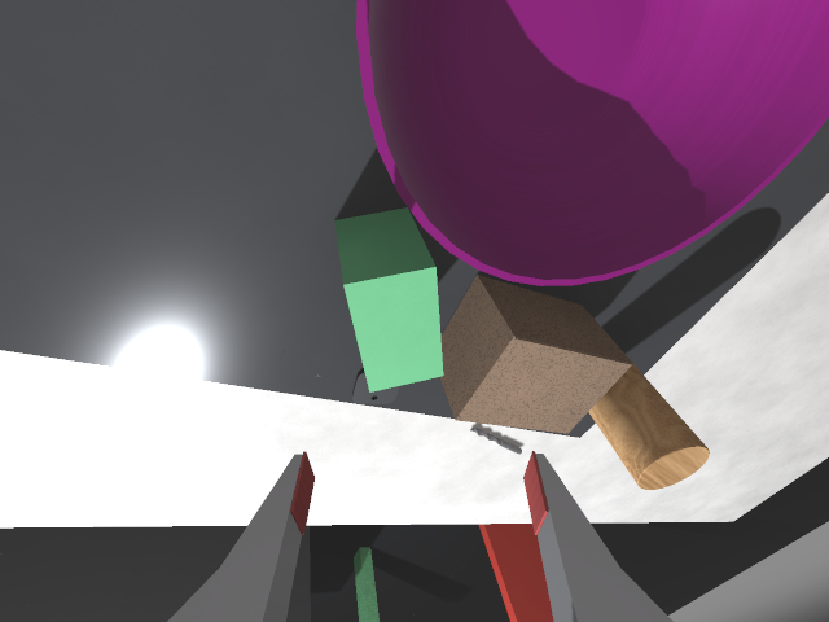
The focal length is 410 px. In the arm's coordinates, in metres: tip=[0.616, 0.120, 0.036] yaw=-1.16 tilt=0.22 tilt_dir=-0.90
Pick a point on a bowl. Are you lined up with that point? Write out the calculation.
Bowl: at (587, 121)
Going straight down, the gripper lands at: (386, 332)
Error right in the picture ≈ 0.098 m
Error up in the picture ≈ 0.061 m
Picture right, in the arm's axes = (cos(yaw), sin(yaw)) = (cos(-1.16), sin(-1.16)) = (0.399, -0.917)
Picture up, in the arm's axes = (-sin(yaw), cos(yaw)) = (0.917, 0.399)
Move = error right * picture right + error up * picture up = 0.098 * (0.399, -0.917) + 0.061 * (0.917, 0.399) = (0.095, -0.066) m
New position = tip + move = (0.616, 0.120) + (0.095, -0.066) = (0.711, 0.054) m
Length of the move = sqrt(0.095^2 + (-0.066)^2) = 0.116 m
Lined up (within 0.02 m)? 0.116 >= 0.02, so no
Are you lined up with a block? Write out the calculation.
Block: at (391, 297)
Going straight down, the gripper lands at: (386, 332)
Error right in the picture ≈ 0.003 m
Error up in the picture ≈ 0.016 m
Picture right, in the arm's axes = (cos(yaw), sin(yaw)) = (cos(-1.16), sin(-1.16)) = (0.399, -0.917)
Picture up, in the arm's axes = (-sin(yaw), cos(yaw)) = (0.917, 0.399)
Move = error right * picture right + error up * picture up = 0.003 * (0.399, -0.917) + 0.016 * (0.917, 0.399) = (0.016, 0.004) m
New position = tip + move = (0.616, 0.120) + (0.016, 0.004) = (0.632, 0.124) m
Length of the move = sqrt(0.016^2 + 0.004^2) = 0.016 m
Lined up (within 0.02 m)? 0.016 < 0.02, so yes
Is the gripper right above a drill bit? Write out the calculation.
Drill bit: at (498, 441)
Going straight down, the gripper lands at: (386, 332)
Error right in the picture ≈ 0.086 m
Error up in the picture ≈ -0.173 m
Picture right, in the arm's axes = (cos(yaw), sin(yaw)) = (cos(-1.16), sin(-1.16)) = (0.399, -0.917)
Picture up, in the arm's axes = (-sin(yaw), cos(yaw)) = (0.917, 0.399)
Move = error right * picture right + error up * picture up = 0.086 * (0.399, -0.917) + (-0.173) * (0.917, 0.399) = (-0.124, -0.148) m
New position = tip + move = (0.616, 0.120) + (-0.124, -0.148) = (0.492, -0.028) m
Length of the move = sqrt((-0.124)^2 + (-0.148)^2) = 0.193 m
Lined up (within 0.02 m)? 0.193 >= 0.02, so no
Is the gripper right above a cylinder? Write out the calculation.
Cylinder: at (648, 433)
Going straight down, the gripper lands at: (386, 332)
Error right in the picture ≈ 0.134 m
Error up in the picture ≈ -0.081 m
Picture right, in the arm's axes = (cos(yaw), sin(yaw)) = (cos(-1.16), sin(-1.16)) = (0.399, -0.917)
Picture up, in the arm's axes = (-sin(yaw), cos(yaw)) = (0.917, 0.399)
Move = error right * picture right + error up * picture up = 0.134 * (0.399, -0.917) + (-0.081) * (0.917, 0.399) = (-0.021, -0.155) m
New position = tip + move = (0.616, 0.120) + (-0.021, -0.155) = (0.595, -0.035) m
Length of the move = sqrt((-0.021)^2 + (-0.155)^2) = 0.156 m
Lined up (within 0.02 m)? 0.156 >= 0.02, so no
